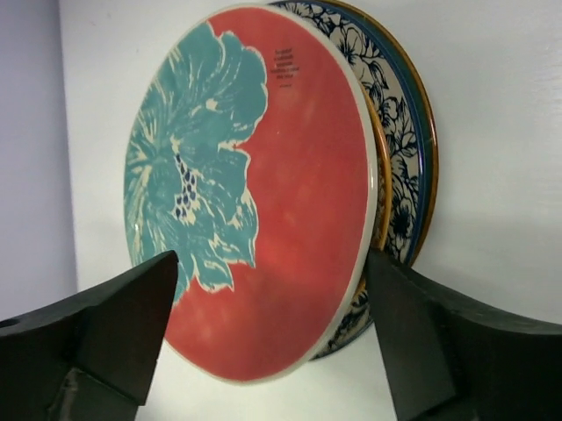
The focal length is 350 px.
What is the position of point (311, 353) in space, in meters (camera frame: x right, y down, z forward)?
(0.013, 0.066, 0.162)

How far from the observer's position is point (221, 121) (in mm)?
209

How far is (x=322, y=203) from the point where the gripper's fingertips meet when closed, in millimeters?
35

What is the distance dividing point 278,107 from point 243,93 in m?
0.029

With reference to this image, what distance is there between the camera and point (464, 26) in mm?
167

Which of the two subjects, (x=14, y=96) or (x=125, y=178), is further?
(x=14, y=96)

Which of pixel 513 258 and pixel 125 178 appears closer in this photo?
pixel 513 258

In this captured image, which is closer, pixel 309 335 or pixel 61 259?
pixel 309 335

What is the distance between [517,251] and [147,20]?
0.397 m

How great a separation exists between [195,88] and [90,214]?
1.319ft

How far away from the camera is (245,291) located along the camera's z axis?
0.657 feet

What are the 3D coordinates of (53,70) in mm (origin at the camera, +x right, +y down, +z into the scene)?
(-371, -230, 554)

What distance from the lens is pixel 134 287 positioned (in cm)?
10.7

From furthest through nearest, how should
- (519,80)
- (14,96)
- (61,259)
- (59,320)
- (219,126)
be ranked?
(61,259) → (14,96) → (219,126) → (519,80) → (59,320)

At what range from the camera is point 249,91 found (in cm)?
19.0

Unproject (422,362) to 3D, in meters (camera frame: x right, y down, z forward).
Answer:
(0.036, 0.039, 0.089)

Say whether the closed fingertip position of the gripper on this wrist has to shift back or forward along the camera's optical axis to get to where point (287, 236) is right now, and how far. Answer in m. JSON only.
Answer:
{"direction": "forward", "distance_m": 0.029}

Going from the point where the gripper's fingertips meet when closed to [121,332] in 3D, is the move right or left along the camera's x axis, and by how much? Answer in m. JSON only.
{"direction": "left", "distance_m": 0.041}

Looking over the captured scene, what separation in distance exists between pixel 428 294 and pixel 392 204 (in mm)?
71

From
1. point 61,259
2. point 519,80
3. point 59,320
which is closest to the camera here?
point 59,320

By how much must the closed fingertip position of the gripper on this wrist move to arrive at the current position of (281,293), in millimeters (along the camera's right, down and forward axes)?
(5, 22, 31)

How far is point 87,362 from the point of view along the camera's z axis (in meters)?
0.082

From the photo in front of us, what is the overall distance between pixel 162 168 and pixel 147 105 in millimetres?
48

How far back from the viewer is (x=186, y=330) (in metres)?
0.226

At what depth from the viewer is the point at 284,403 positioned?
0.892ft

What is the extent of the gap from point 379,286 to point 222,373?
119 millimetres

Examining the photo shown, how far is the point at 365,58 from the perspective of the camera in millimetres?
162
